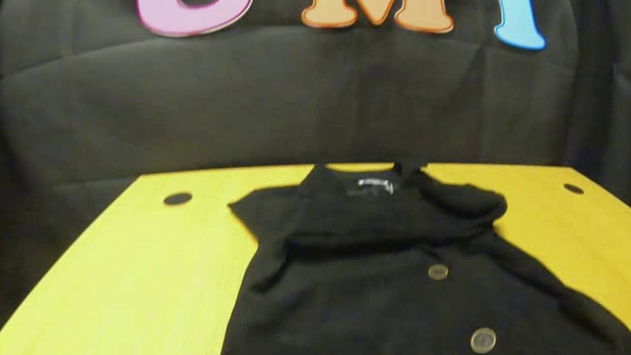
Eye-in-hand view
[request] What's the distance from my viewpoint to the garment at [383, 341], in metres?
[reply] 0.207 metres
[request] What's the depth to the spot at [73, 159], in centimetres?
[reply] 60.3 centimetres
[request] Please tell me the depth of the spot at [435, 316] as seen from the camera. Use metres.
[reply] 0.225 metres
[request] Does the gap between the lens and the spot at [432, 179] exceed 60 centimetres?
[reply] No
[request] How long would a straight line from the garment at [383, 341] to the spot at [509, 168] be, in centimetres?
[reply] 61.9 centimetres
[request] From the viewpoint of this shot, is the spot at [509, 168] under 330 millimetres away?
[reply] No
